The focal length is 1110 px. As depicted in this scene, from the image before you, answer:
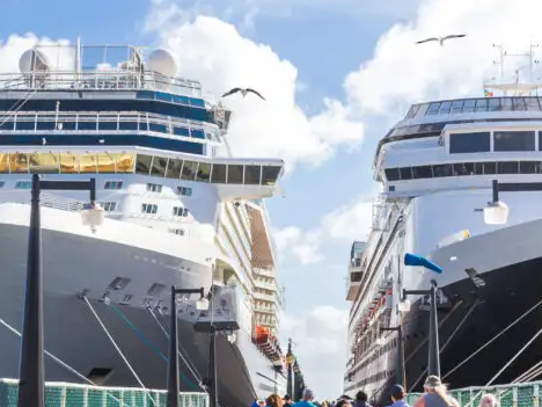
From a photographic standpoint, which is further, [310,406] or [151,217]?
[151,217]

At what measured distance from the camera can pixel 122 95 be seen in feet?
130

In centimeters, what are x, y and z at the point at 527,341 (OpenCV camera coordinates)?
(638, 343, 2732)

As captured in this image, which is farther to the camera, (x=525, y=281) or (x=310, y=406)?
(x=525, y=281)

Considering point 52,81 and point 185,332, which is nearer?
point 185,332

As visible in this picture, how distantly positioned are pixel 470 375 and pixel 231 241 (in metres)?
15.4

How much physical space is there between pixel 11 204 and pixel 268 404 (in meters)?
12.6

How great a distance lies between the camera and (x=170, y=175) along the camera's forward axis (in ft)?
114

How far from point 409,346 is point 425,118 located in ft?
29.5

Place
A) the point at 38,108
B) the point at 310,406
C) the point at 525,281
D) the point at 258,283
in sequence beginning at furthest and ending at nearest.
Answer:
the point at 258,283
the point at 38,108
the point at 525,281
the point at 310,406

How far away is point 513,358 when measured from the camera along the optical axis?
27.2 meters

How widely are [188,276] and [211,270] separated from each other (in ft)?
5.43

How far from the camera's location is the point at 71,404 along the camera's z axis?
15763 millimetres

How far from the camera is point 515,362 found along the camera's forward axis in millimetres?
27889

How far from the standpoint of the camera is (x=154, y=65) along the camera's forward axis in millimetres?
44890

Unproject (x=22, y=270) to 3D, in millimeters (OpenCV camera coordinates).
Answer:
(-5740, 1558, 25923)

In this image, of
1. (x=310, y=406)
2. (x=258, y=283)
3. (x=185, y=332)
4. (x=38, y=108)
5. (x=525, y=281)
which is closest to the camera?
(x=310, y=406)

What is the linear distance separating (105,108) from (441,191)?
12523 mm

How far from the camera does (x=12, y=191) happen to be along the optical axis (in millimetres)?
33017

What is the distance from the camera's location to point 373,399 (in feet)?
173

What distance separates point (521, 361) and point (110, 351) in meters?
10.8

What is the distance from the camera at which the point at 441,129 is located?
3822cm

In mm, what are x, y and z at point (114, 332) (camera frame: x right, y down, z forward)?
(-4095, 3363, 29148)
